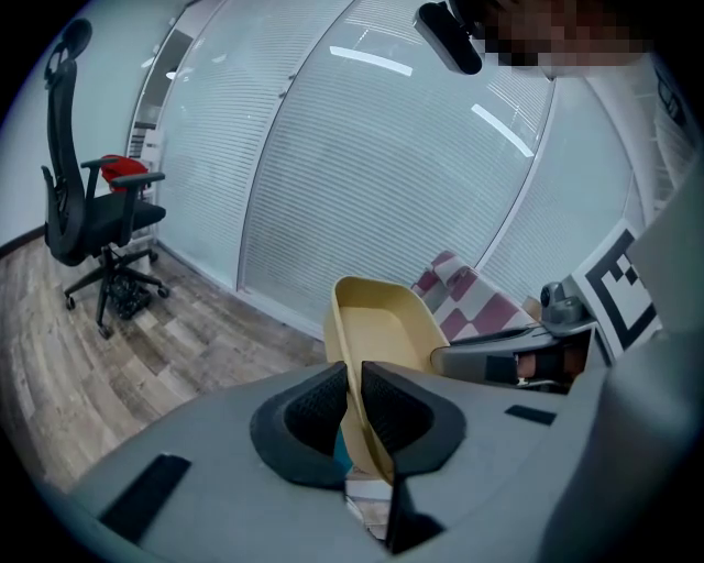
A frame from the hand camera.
Prompt: Which has the larger distance to the camera, the spot at (x=439, y=194) or the spot at (x=284, y=208)?
Response: the spot at (x=284, y=208)

Prompt: Along the viewing direction, how far away is the spot at (x=270, y=279), in cm?
Response: approx. 82.8 centimetres

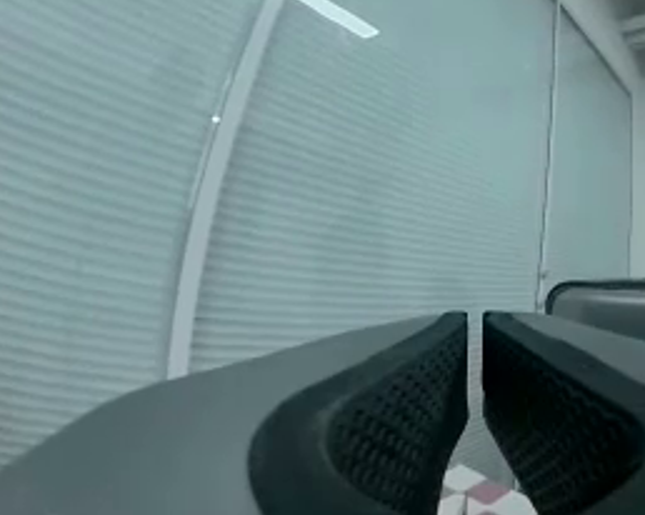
Prompt: Which has the larger distance to the camera, the spot at (x=276, y=268) or the spot at (x=411, y=293)?
Response: the spot at (x=411, y=293)

Prompt: Along the viewing direction, how far away is the spot at (x=181, y=71), in cm?
Response: approx. 59.7 centimetres

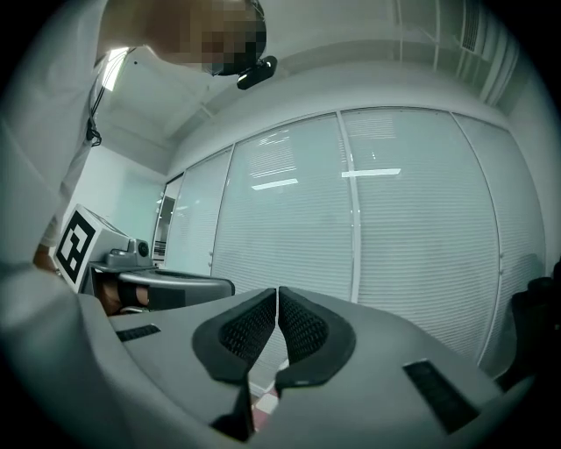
Prompt: Which has the larger distance to the camera, the spot at (x=182, y=215) or the spot at (x=367, y=172)?
Response: the spot at (x=182, y=215)

Prompt: Along the viewing direction, how far away is the spot at (x=168, y=164), in cm?
Response: approx. 215.8 centimetres

